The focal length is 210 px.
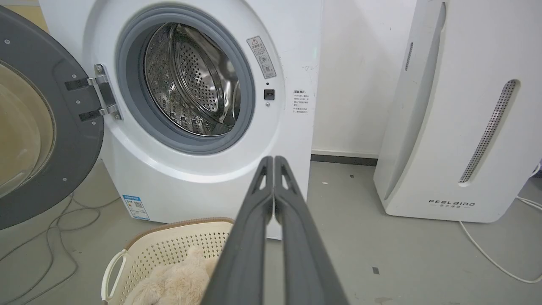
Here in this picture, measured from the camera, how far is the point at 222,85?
838 mm

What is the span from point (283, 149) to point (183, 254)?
1.392 ft

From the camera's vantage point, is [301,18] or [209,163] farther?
[209,163]

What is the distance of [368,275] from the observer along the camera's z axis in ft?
1.902

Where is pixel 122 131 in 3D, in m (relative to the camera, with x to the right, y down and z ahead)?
(-0.403, -0.052, 0.565)

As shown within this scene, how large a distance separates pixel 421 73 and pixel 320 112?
1.437ft

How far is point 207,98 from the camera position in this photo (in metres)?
0.878

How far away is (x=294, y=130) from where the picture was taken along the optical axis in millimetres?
456

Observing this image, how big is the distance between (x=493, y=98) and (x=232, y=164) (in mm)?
669

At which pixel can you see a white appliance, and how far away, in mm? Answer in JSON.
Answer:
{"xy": [441, 126], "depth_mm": 543}

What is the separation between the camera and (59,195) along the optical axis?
48.8 centimetres

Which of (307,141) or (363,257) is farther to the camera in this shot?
(363,257)

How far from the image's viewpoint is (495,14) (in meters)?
0.408

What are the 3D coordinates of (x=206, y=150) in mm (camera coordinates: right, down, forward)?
(-163, -1, 545)

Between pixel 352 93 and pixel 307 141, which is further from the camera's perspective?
pixel 352 93

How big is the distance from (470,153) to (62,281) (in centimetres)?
122.2

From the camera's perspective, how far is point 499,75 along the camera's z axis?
1.499ft

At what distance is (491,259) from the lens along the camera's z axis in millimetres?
591
